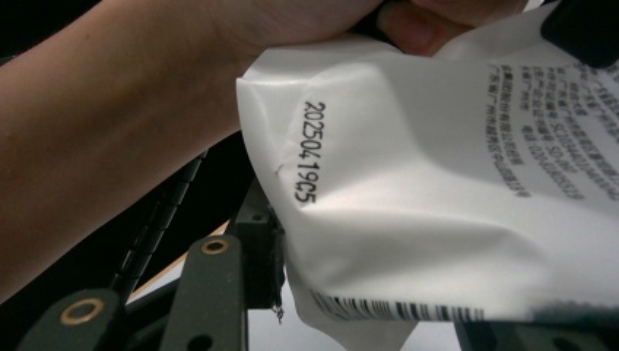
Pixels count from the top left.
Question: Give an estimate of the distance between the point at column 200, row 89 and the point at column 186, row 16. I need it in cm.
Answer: Roughly 1.7 cm.

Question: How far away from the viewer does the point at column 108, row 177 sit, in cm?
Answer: 8.9 cm, roughly.

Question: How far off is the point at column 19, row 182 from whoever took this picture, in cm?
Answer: The point at column 19, row 182 sits about 8.0 cm away.

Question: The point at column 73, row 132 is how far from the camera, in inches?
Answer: Maybe 3.1 in.

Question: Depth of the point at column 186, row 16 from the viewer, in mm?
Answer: 71 mm from the camera.

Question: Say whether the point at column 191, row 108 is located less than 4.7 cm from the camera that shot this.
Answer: No.

